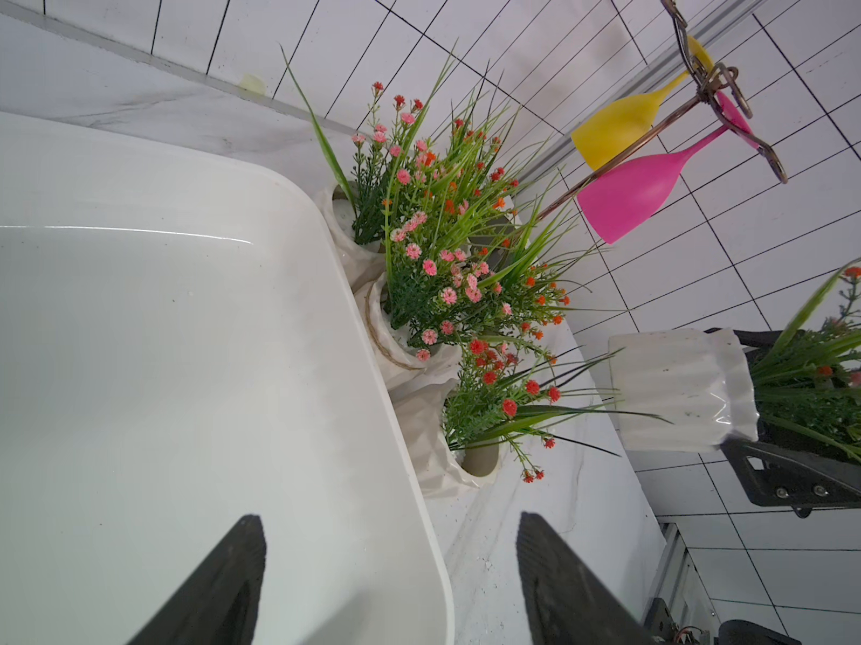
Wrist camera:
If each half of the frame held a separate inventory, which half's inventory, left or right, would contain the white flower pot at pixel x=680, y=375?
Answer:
Right.
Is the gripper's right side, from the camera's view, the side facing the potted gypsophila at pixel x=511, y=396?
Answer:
Yes.
